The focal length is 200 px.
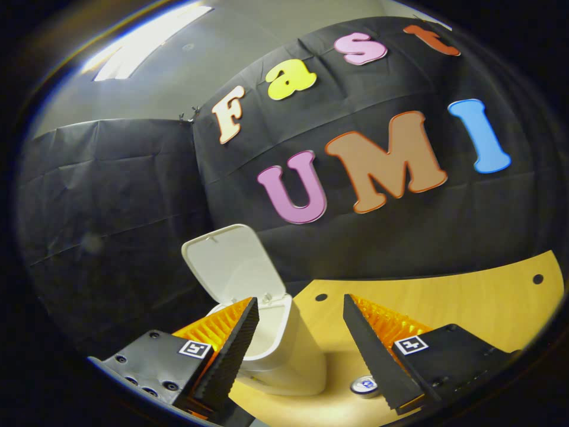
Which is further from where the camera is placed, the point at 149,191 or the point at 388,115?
the point at 149,191

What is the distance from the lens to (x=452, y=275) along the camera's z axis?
1.506 feet

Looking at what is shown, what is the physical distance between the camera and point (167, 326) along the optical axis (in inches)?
38.79

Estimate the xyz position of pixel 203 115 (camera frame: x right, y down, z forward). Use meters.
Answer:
(-0.525, -0.724, 1.031)

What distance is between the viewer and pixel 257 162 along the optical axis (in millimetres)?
879

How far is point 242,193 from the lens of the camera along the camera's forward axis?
0.996 meters

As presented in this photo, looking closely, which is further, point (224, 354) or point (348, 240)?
point (348, 240)

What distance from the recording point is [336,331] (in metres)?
0.428

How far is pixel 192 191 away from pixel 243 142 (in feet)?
1.902

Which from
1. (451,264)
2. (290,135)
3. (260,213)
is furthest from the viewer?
(260,213)

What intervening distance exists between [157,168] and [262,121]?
813mm

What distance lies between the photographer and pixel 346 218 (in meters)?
0.701

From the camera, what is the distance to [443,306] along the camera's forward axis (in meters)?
0.355

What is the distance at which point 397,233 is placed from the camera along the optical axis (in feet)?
1.950

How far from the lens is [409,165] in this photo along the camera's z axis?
51.0 cm

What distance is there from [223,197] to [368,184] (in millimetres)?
796

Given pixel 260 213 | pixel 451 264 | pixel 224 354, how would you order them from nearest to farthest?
pixel 224 354 < pixel 451 264 < pixel 260 213

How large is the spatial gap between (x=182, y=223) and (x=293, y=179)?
0.848m

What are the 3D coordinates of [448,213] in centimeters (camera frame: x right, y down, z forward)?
(52.3, -1.6, 46.5)

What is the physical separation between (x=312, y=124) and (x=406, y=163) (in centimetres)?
37.3

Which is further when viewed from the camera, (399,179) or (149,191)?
(149,191)

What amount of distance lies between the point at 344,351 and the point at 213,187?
3.676ft

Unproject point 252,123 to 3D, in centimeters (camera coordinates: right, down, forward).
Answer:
(-15.3, -48.7, 82.8)
